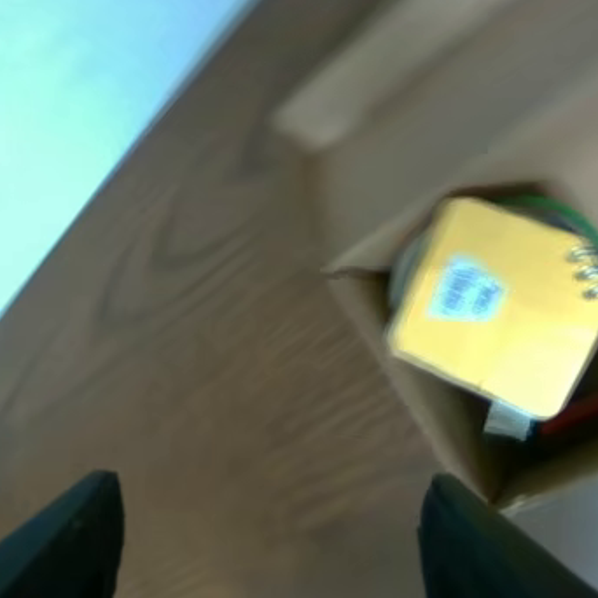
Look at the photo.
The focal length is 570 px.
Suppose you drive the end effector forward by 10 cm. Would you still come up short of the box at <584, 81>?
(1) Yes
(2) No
(1) Yes
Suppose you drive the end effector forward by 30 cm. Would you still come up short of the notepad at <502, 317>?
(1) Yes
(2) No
(2) No
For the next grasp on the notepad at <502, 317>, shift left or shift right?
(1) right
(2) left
(1) right
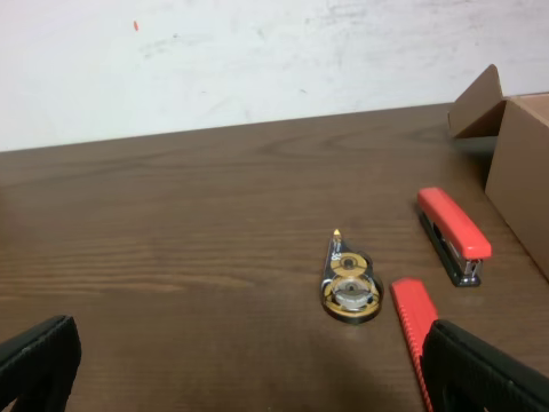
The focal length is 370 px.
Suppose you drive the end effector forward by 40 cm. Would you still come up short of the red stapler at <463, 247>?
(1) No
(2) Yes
(1) No
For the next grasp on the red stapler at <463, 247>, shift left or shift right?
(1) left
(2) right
(2) right
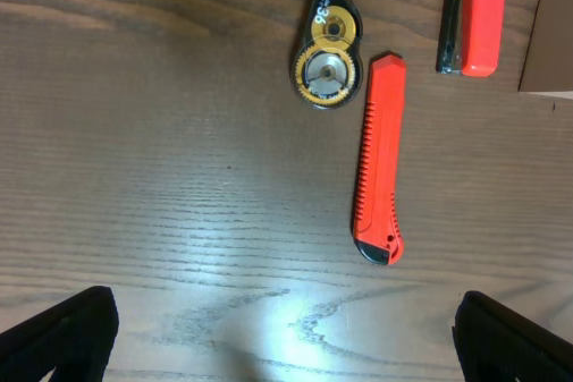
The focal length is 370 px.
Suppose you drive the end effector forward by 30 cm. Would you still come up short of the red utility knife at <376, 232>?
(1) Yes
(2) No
(2) No
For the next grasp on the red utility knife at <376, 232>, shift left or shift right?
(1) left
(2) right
(2) right
